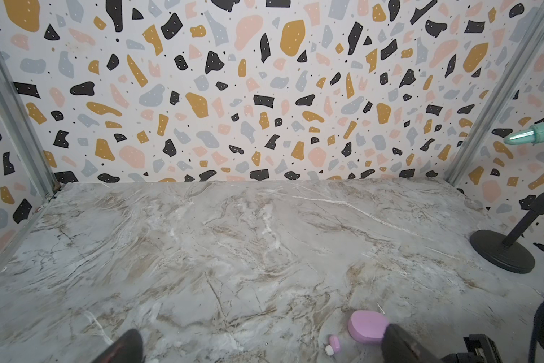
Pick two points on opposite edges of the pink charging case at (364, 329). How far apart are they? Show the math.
Physical size ≈ 4.9 cm
Endpoints: (359, 342), (373, 311)
Size in pixels = √((373 − 359)² + (342 − 311)²) = 34 px
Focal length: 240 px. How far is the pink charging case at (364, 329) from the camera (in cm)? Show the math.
Distance from the camera = focal length × physical size / size in pixels = 240 × 4.9 / 34 = 34.6 cm
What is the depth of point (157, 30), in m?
0.479
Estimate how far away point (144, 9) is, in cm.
45.8
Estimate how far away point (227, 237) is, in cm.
50.4
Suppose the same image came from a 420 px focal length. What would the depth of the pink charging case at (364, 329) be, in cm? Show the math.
Distance from the camera = focal length × physical size / size in pixels = 420 × 4.9 / 34 = 60.5 cm
